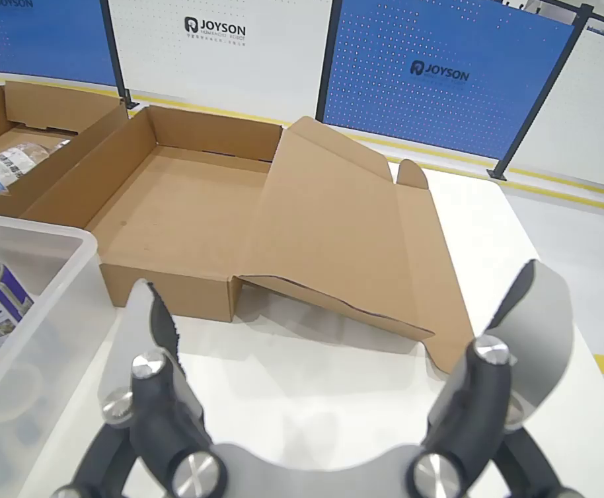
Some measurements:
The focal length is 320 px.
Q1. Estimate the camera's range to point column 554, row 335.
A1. It's 70 millimeters away.

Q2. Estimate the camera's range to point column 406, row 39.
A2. It's 2020 millimeters away.

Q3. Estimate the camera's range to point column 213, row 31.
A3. It's 2164 millimeters away.

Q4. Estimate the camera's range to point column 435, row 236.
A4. It's 453 millimeters away.

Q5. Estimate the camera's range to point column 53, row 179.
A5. It's 393 millimeters away.

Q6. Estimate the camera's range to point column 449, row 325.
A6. It's 341 millimeters away.

